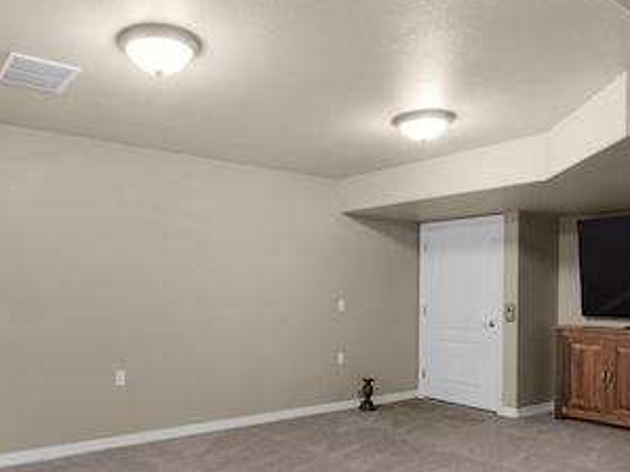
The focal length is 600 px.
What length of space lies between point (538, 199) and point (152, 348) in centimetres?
364

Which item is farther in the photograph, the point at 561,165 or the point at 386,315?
the point at 386,315

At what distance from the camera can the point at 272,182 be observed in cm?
588

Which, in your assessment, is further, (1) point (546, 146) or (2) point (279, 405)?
(2) point (279, 405)

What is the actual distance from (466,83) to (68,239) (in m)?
3.01

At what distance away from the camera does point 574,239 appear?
22.5 ft

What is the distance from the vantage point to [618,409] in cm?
572

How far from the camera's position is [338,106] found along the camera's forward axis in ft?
13.1

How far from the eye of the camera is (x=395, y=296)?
6.95 metres

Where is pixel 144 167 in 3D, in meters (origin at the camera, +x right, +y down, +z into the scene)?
(-1.44, -0.56, 4.94)

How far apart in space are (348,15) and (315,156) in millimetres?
2700

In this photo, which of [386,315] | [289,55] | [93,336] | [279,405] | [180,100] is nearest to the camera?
[289,55]

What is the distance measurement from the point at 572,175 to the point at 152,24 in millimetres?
3254

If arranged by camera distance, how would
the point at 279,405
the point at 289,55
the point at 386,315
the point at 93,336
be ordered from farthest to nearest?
the point at 386,315
the point at 279,405
the point at 93,336
the point at 289,55

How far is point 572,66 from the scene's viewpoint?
3391 millimetres

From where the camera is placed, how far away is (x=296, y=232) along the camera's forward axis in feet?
19.8

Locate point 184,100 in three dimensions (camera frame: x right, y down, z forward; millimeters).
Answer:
(-837, -844, 3786)

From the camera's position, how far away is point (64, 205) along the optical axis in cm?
447

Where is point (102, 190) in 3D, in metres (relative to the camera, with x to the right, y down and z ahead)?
(-1.71, -0.36, 4.68)

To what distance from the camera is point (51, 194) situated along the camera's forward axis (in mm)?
4409

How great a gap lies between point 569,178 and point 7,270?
4175 millimetres

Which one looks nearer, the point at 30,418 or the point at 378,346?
the point at 30,418

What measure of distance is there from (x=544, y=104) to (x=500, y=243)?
269 centimetres
